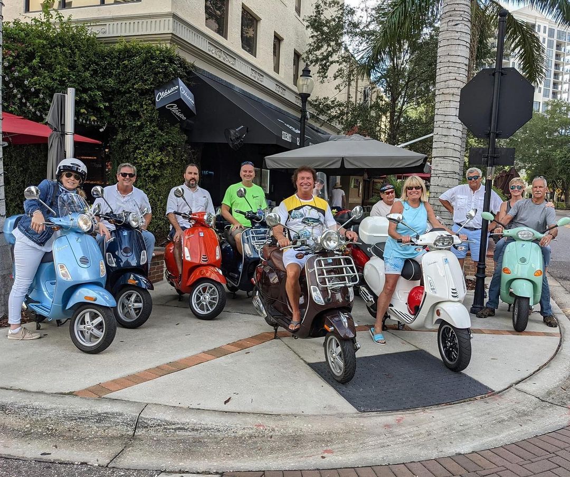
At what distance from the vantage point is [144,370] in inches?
157

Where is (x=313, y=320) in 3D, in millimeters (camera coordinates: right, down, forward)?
(259, 740, 4137)

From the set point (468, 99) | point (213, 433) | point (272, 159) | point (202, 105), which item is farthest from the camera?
point (202, 105)

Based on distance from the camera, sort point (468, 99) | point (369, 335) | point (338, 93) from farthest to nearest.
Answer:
point (338, 93), point (468, 99), point (369, 335)

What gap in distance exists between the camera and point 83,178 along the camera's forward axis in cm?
473

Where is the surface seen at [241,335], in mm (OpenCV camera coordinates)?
(-478, 1080, 5117)

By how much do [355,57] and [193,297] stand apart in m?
14.1

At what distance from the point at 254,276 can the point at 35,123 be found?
573cm

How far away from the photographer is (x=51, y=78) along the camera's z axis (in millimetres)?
9398

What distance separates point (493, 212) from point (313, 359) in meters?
3.80

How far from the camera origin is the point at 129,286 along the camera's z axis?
16.9ft

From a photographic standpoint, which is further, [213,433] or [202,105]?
[202,105]

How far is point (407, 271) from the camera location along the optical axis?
4758mm

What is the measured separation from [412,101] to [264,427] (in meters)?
16.9

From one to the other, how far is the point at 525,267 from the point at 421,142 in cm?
1419

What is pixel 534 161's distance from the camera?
180 feet

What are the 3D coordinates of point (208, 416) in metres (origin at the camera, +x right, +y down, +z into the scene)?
(-0.53, 1.24, 3.20)

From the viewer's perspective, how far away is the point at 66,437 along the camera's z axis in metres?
3.11

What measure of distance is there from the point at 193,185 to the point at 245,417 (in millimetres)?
3788

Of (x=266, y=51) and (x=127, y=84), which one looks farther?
(x=266, y=51)

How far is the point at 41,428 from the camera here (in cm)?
317

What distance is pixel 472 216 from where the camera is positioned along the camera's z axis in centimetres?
467

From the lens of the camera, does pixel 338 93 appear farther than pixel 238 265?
Yes
